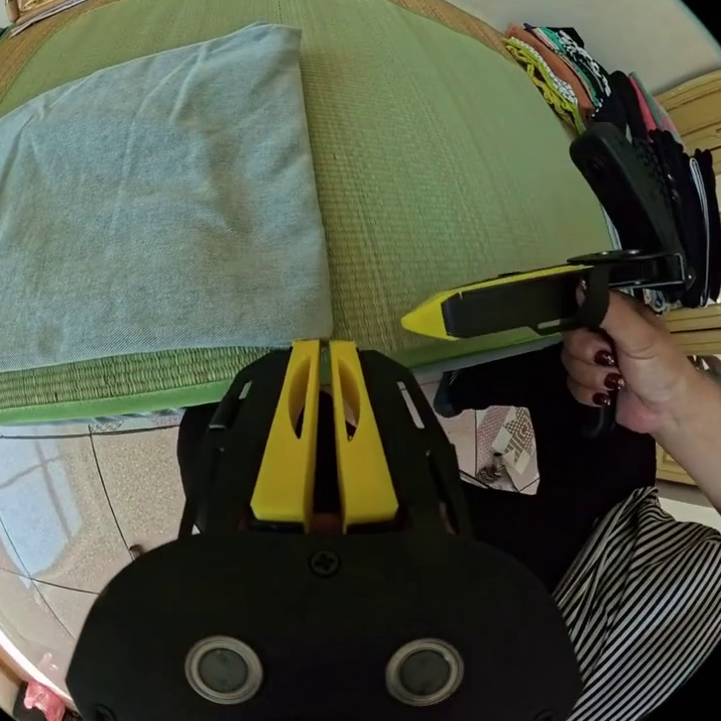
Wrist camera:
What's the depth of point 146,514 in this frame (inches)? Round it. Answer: 24 in
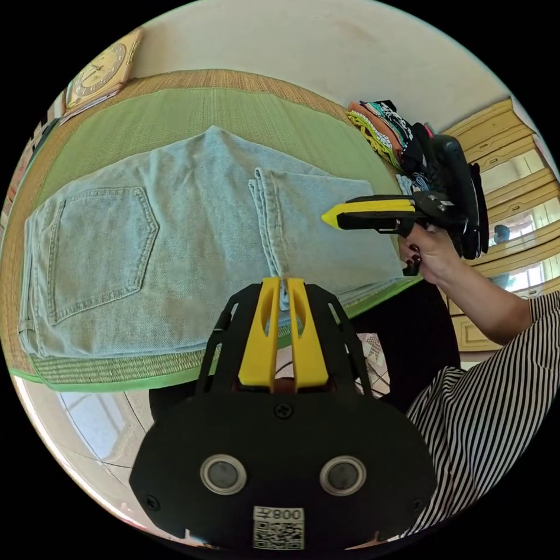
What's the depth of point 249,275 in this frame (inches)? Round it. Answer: 10 in
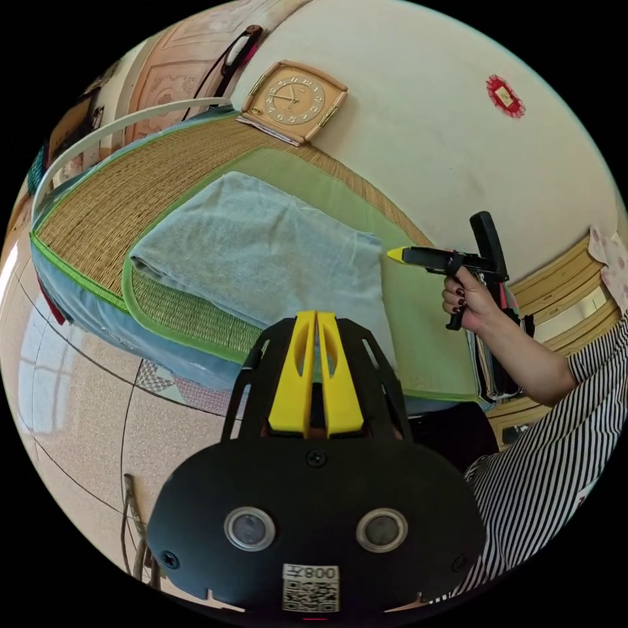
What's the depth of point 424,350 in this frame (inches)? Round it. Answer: 22 in
